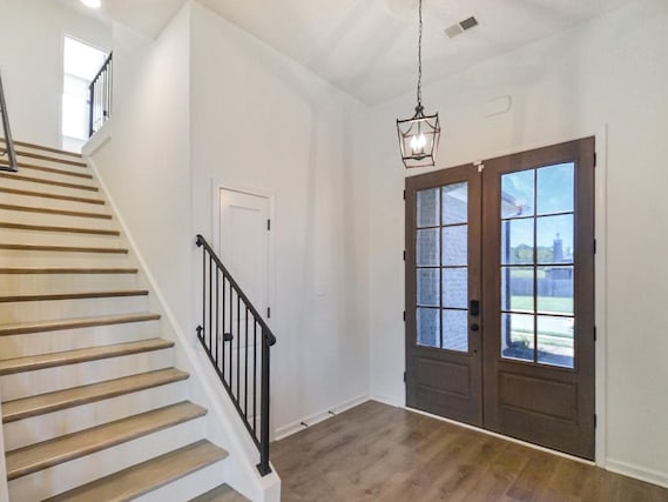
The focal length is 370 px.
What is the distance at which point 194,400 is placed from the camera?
2.58 m

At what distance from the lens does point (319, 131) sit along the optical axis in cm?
386

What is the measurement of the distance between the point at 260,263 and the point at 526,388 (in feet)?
8.42

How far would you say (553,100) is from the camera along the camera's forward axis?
314 cm

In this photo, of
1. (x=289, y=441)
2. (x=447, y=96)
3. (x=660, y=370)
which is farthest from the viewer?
(x=447, y=96)

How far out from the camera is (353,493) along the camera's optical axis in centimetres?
247

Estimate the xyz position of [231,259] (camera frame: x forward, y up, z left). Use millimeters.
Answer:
(3036, -68, 854)

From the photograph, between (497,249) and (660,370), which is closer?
(660,370)

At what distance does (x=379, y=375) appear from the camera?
4.26m

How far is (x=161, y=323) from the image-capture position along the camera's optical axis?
2.99 m

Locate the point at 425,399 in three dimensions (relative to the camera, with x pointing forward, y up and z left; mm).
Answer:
(3847, -1548, -956)

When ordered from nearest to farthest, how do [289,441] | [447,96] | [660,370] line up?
[660,370] → [289,441] → [447,96]

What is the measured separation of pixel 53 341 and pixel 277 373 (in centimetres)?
172

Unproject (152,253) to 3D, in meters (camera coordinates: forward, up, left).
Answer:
(3.22, -0.02, 1.62)

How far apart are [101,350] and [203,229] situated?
1.10m

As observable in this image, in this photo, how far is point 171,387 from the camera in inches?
102

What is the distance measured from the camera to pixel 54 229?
3.26m

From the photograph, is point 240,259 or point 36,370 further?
point 240,259

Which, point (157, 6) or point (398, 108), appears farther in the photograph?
point (398, 108)

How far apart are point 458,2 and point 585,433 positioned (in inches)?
136

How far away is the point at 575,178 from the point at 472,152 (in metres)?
0.93

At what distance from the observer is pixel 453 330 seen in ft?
12.1

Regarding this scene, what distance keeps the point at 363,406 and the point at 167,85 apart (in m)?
3.70
